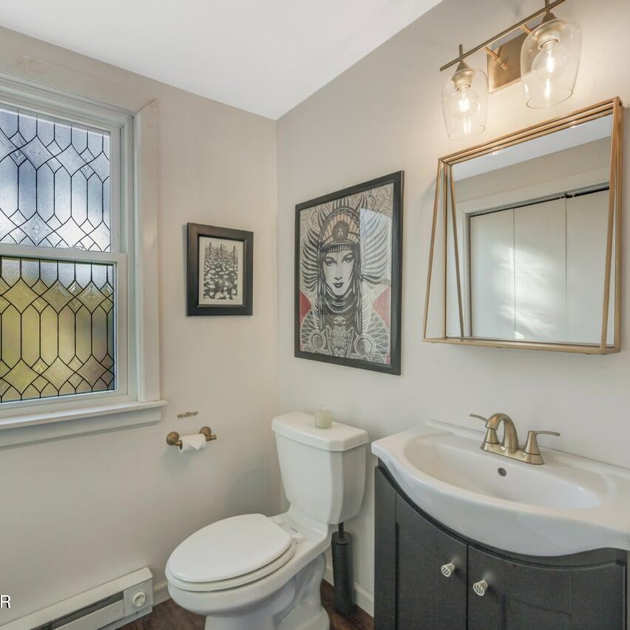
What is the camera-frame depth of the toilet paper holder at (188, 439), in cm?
175.6
